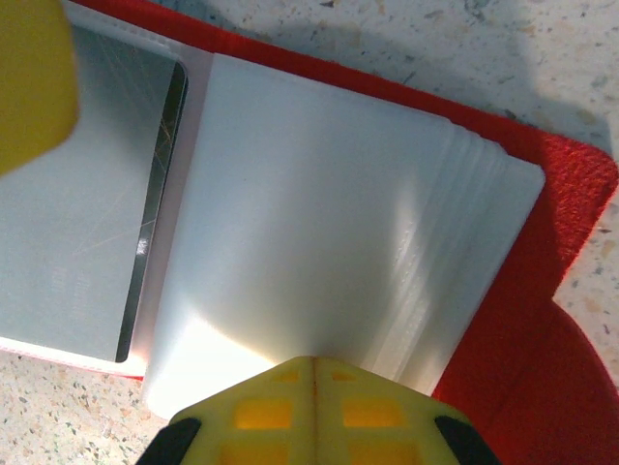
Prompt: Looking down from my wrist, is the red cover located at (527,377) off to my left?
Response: no

